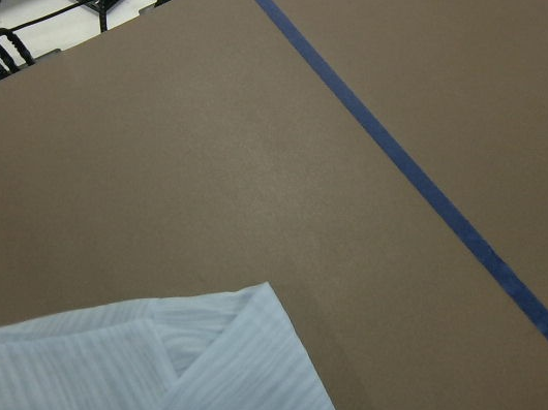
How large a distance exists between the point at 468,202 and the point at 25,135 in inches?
10.55

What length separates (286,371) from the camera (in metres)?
0.213

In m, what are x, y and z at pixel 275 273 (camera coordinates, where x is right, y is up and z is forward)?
(0.001, -0.035, 0.245)

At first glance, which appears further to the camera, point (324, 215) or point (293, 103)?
point (293, 103)

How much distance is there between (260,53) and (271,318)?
0.591ft

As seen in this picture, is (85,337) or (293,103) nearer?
(85,337)

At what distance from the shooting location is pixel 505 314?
224 millimetres

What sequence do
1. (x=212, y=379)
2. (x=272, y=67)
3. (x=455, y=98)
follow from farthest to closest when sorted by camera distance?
(x=272, y=67), (x=455, y=98), (x=212, y=379)

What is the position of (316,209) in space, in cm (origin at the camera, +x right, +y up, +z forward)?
(2.3, -0.2, 25.9)

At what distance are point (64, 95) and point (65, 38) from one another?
0.201 meters

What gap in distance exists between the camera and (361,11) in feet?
1.063

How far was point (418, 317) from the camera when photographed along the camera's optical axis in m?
0.228

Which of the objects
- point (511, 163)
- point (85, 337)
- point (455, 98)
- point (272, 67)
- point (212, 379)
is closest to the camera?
point (212, 379)

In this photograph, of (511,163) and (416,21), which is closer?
(511,163)

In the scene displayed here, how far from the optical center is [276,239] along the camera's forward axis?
25.4 centimetres

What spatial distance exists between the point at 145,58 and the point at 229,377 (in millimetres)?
217

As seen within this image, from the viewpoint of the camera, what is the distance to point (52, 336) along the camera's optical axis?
0.241 metres

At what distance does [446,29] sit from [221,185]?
0.181m

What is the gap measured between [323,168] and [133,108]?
128mm

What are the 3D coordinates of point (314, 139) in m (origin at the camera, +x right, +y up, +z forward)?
(0.024, 0.038, 0.280)

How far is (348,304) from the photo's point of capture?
23.4 centimetres

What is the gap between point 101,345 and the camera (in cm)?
23.5

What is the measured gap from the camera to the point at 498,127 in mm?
271
